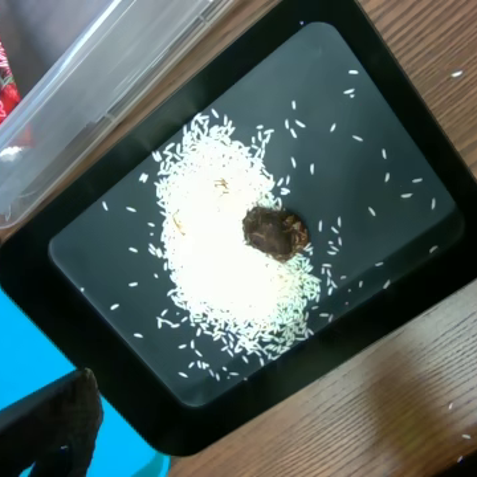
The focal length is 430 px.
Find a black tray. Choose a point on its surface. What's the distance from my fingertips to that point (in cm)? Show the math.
Where the fingertips would meet: pixel (293, 394), depth ≈ 9.5 cm
Black tray: pixel (431, 199), depth ≈ 27.7 cm
Ahead = object depth - fingertip depth = 27.7 - 9.5 = 18.2 cm
Right of the fingertips ≈ 8.9 cm
Down from the fingertips ≈ -5.9 cm
Straight-line distance = √(ahead² + right² + down²) = √(18.2² + 8.9² + (-5.9)²) = 21.1 cm
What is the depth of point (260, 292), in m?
0.298
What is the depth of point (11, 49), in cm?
26.8
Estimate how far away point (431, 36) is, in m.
0.255
